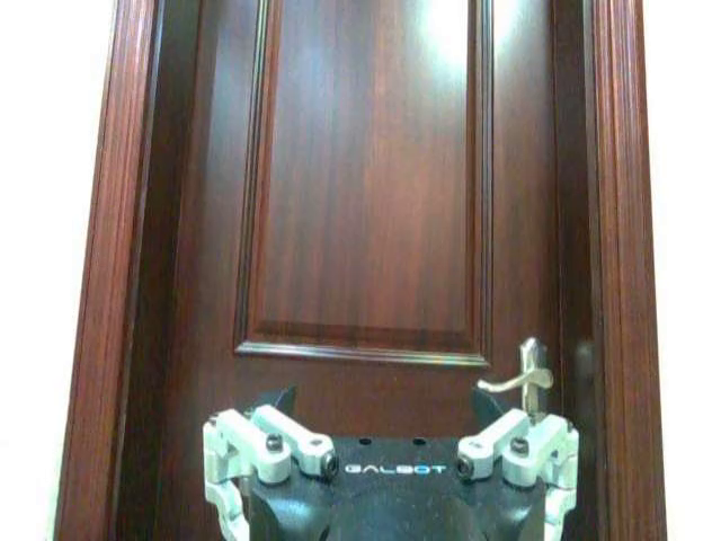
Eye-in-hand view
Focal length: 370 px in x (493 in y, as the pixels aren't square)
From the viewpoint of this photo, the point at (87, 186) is 59.7 centimetres away.
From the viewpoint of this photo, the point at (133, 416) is 55.6 centimetres away.
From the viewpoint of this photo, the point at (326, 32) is 69.2 centimetres away.
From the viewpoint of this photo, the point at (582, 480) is 53.6 centimetres away.
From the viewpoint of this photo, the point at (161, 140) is 60.7 centimetres away.
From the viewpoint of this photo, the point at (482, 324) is 62.6 centimetres away.
